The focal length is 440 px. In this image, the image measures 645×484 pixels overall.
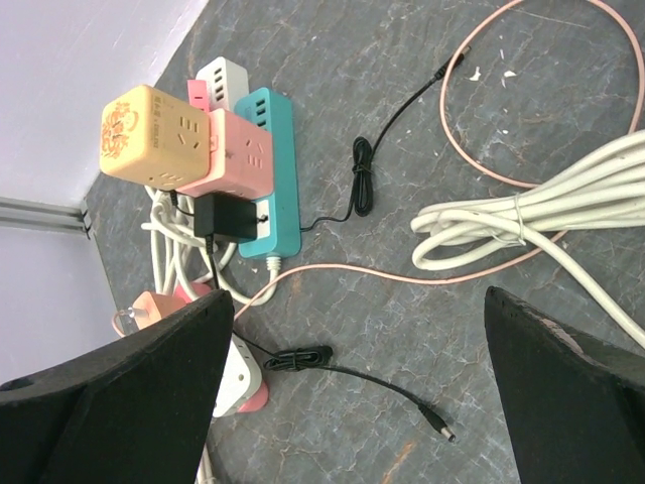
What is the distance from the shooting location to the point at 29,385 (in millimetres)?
78

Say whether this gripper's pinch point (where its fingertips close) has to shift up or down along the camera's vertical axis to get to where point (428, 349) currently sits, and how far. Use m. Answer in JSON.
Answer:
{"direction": "down", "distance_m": 0.060}

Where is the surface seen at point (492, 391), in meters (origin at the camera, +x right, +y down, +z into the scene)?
(0.115, 0.101, 0.284)

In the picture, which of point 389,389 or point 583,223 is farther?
point 389,389

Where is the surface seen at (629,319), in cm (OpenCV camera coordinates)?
(17.7, 4.5, 23.5)

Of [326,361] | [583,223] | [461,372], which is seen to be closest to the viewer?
[583,223]

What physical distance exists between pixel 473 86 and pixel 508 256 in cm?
13.0

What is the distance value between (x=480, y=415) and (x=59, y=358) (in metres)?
0.535

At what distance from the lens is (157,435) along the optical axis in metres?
0.097

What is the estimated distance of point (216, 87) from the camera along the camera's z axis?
46.3cm

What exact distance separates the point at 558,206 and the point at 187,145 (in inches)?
10.11

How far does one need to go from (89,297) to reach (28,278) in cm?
7.8

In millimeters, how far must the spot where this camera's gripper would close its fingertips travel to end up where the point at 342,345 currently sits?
228

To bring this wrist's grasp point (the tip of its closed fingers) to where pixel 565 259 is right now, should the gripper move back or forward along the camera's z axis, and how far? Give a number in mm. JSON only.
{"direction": "forward", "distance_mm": 98}

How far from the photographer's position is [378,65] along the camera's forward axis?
1.219 ft

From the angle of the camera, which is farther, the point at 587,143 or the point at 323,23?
the point at 323,23

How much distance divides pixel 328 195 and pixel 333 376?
15.7 centimetres

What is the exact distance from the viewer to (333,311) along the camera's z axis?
0.375 m

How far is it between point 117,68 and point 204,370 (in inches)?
22.81

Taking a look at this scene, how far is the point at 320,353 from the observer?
0.360 m

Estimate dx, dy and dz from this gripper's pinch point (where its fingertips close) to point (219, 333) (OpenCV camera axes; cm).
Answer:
(-4.4, 0.9, -1.1)

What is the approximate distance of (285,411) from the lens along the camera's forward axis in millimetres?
398

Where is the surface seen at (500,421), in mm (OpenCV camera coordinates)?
(119, 120, 279)

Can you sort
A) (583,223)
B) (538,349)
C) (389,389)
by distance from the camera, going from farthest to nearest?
(389,389) → (583,223) → (538,349)

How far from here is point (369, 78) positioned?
376mm

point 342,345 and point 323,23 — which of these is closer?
point 342,345

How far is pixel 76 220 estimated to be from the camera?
731 mm
